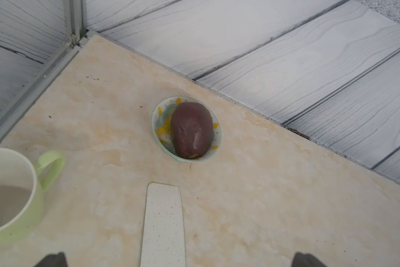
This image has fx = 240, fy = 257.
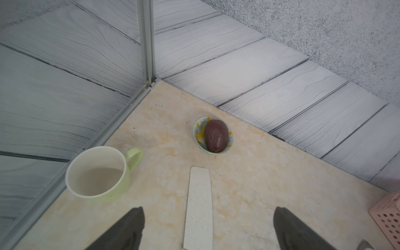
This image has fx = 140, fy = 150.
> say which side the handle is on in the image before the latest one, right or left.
left
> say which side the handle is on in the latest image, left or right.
left
